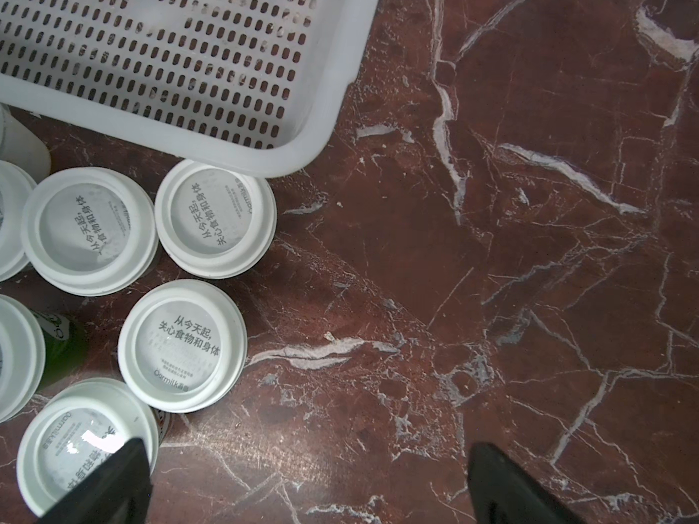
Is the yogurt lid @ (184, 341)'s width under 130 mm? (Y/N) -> Y.
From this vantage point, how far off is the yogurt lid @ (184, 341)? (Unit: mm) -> 198
